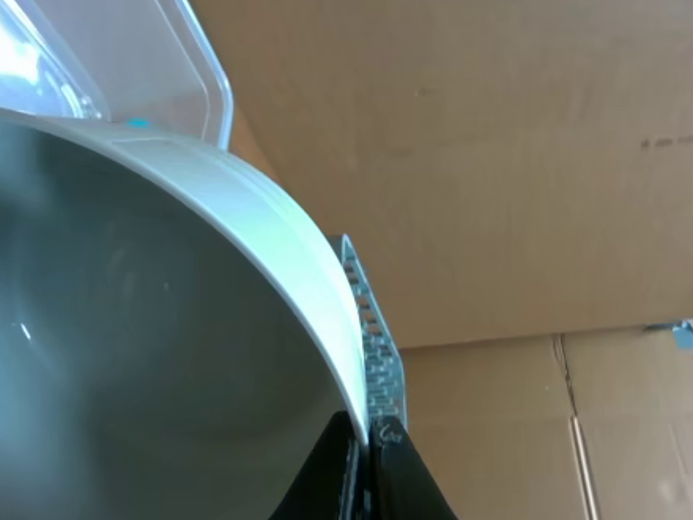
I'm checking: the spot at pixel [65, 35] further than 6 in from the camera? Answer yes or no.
yes
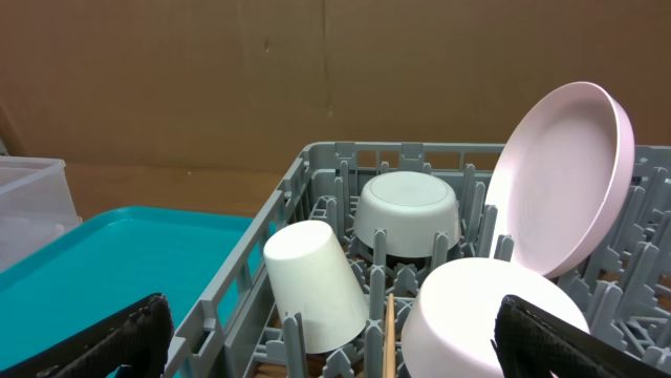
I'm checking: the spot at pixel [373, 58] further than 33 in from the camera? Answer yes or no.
no
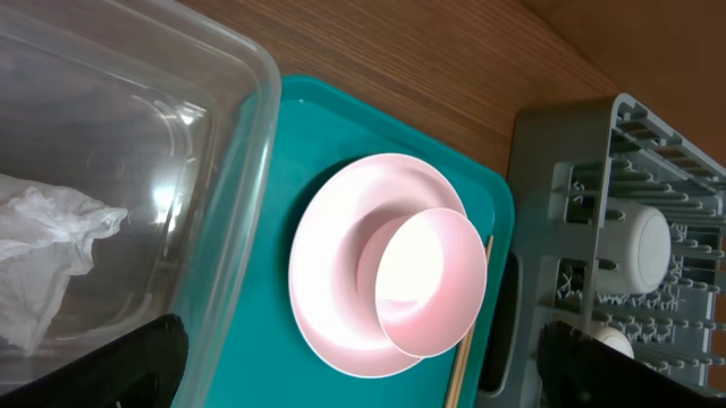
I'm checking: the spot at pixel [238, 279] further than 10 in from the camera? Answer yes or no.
no
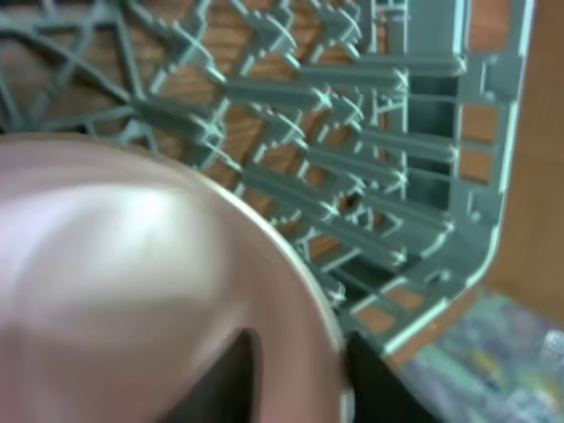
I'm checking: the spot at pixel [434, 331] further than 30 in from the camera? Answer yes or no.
no
